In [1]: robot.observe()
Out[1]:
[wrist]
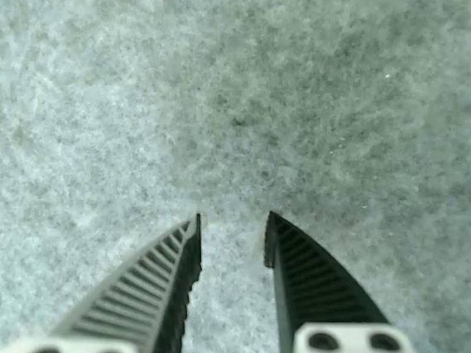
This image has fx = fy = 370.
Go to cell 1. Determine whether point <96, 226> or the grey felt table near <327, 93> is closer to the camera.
the grey felt table near <327, 93>
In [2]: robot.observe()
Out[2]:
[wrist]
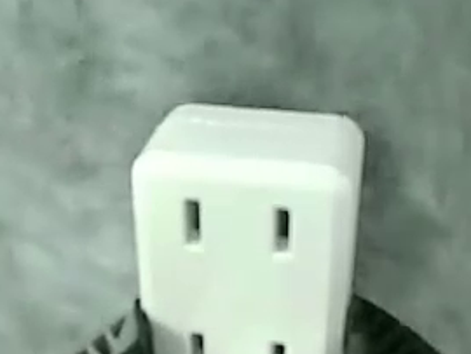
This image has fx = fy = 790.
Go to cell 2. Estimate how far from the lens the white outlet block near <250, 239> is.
approximately 10.3 cm
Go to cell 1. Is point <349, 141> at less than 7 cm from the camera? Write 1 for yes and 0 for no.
0
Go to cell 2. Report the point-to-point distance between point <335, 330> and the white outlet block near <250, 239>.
approximately 1.9 cm
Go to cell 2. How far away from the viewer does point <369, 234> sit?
approximately 12.4 cm
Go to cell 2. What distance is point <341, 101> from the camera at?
approximately 11.4 cm
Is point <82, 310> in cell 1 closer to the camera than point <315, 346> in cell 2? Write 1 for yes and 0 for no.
1
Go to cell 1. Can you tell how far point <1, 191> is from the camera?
approximately 15.1 cm
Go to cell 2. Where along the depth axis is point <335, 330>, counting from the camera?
approximately 11.0 cm
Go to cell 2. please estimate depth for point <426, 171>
approximately 11.9 cm
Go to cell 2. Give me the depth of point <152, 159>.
approximately 10.1 cm
